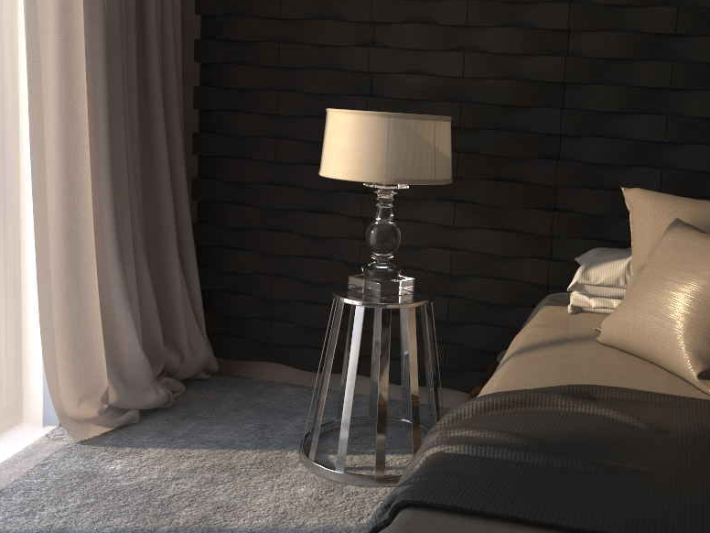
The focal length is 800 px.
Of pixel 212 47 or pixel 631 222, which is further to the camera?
pixel 212 47

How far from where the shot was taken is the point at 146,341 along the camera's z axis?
11.1 feet

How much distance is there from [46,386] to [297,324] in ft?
3.26

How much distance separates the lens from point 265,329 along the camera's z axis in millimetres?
3636

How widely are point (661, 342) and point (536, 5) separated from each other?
1585mm

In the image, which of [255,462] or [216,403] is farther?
[216,403]

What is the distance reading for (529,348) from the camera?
235 cm

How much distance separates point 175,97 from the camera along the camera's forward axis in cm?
352

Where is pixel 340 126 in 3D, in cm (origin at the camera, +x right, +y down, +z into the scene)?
(-4, -46, 264)

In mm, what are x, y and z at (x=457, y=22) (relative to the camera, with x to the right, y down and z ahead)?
(399, -958, 3104)

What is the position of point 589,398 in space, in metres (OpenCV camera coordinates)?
(0.52, 0.30, 1.76)

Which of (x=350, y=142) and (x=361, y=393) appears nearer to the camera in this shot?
(x=350, y=142)

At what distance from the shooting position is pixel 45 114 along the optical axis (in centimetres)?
279

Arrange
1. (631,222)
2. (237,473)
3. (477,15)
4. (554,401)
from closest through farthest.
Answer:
(554,401) → (631,222) → (237,473) → (477,15)

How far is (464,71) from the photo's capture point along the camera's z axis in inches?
123

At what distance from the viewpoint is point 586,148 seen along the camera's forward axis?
3.01m

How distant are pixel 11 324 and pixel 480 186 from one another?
1.73 meters

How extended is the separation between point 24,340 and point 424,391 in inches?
61.2

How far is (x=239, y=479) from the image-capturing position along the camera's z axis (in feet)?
9.14

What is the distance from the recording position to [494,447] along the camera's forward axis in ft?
5.05

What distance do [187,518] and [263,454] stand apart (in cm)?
49

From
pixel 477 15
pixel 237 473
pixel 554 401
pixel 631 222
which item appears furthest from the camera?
pixel 477 15

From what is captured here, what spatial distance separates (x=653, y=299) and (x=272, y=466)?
4.88 feet
